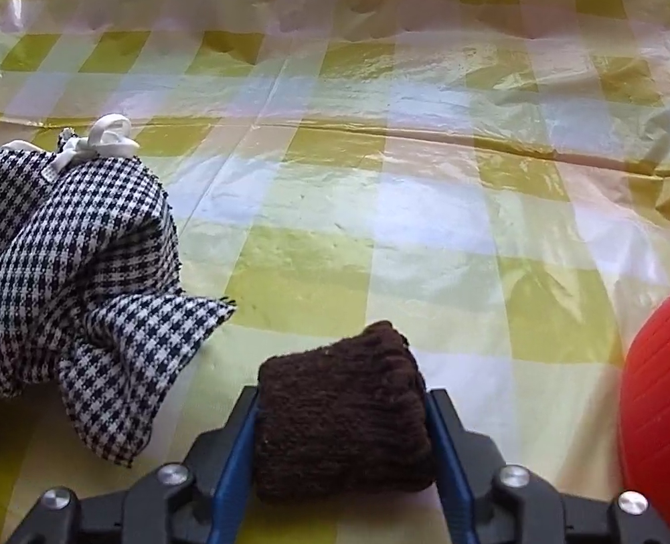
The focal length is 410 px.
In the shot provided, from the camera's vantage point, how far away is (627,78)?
248 millimetres

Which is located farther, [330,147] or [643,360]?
[330,147]

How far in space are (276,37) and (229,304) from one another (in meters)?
0.30

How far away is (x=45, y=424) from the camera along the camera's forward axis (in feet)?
0.37

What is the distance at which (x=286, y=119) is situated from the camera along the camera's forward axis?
259mm

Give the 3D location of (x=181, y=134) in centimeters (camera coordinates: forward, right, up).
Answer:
(24.9, -10.1, 9.2)

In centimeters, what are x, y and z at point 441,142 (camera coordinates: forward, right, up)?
(24.2, 6.6, 8.1)

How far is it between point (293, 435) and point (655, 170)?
11.57 inches

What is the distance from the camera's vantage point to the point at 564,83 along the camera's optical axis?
0.26 m

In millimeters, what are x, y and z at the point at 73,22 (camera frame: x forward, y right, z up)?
(306, -272, 264)

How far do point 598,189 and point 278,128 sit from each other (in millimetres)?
208

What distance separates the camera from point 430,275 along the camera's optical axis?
169mm

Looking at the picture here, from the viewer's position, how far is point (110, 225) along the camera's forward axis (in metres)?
0.10

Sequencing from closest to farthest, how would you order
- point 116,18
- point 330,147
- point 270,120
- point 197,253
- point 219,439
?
point 219,439 < point 197,253 < point 330,147 < point 270,120 < point 116,18

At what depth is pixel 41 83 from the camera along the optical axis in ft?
0.92

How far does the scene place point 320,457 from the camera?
94 mm

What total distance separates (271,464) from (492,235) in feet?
0.48

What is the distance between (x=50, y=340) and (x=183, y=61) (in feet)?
0.97

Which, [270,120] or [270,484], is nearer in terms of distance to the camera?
[270,484]

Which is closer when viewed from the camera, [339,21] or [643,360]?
[643,360]

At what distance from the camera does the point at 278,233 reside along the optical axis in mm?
184

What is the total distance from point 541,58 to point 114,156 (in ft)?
1.04

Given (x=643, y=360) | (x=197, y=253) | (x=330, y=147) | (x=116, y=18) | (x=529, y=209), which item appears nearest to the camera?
(x=643, y=360)
